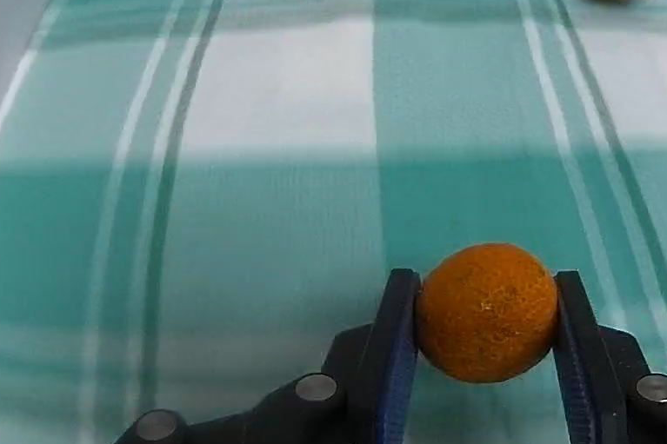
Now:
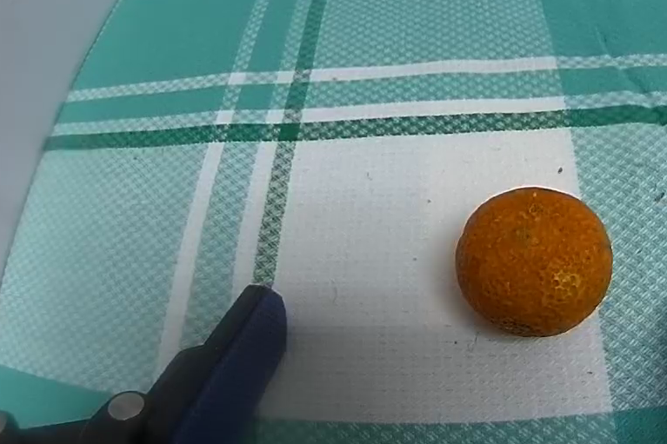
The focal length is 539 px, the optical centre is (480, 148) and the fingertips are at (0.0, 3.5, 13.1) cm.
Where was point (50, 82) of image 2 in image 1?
out of view
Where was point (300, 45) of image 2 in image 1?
[144, 316]
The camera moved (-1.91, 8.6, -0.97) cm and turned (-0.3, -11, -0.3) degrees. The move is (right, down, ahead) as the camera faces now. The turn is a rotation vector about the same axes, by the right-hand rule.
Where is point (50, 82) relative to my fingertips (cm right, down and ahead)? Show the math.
Match in image 1: out of view, so can't triangulate
Depth by eye ≈ 15.0 cm
Right of the camera ≈ -15.8 cm
Down from the camera ≈ -2.4 cm
From the fingertips = (right, down, depth) - fingertips = (-15.8, -2.4, 15.0) - (0.0, 3.5, 13.1) = (-15.8, -5.9, 1.9) cm
Between the fingers? no
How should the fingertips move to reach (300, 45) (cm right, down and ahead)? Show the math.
Match in image 1: (144, 316)
Lens distortion: too large to triangulate
Depth by eye ≈ 17.0 cm
Right of the camera ≈ -6.0 cm
Down from the camera ≈ -3.4 cm
From the fingertips = (right, down, depth) - fingertips = (-6.0, -3.4, 17.0) - (0.0, 3.5, 13.1) = (-6.0, -6.9, 3.9) cm
Between the fingers? no
